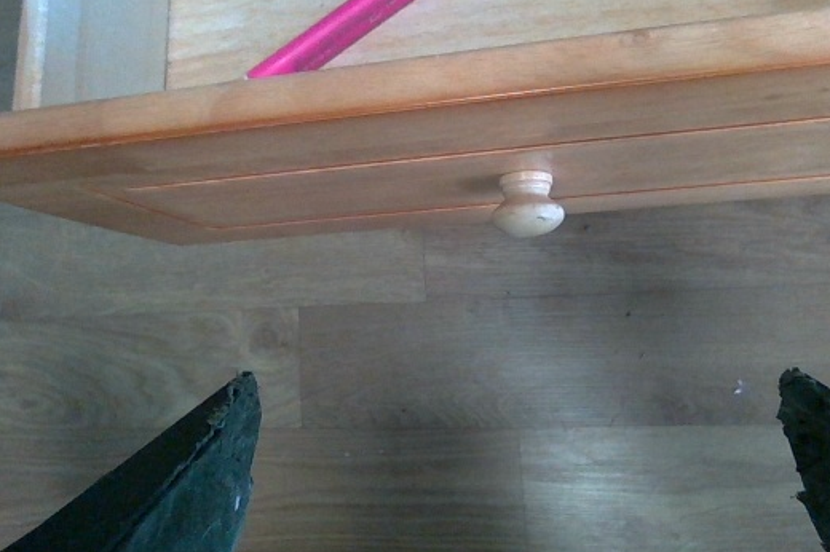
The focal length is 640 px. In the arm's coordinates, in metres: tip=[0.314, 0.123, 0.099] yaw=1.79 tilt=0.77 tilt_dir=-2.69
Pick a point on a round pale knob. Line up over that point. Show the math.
Round pale knob: at (527, 203)
Where the gripper would land: (583, 391)
Offset right in the picture ~ -0.007 m
Offset up in the picture ~ 0.061 m
Picture right, in the arm's axes = (cos(yaw), sin(yaw)) = (cos(1.79), sin(1.79)) = (-0.217, 0.976)
Picture up, in the arm's axes = (-sin(yaw), cos(yaw)) = (-0.976, -0.217)
Move = offset right * picture right + offset up * picture up = -0.007 * (-0.217, 0.976) + 0.061 * (-0.976, -0.217) = (-0.058, -0.020) m
Target = tip + move = (0.314, 0.123) + (-0.058, -0.020) = (0.256, 0.103) m
Distance to move = sqrt((-0.058)**2 + (-0.020)**2) = 0.061 m
Lined up before the move (within 0.02 m)? 0.061 >= 0.02, so no
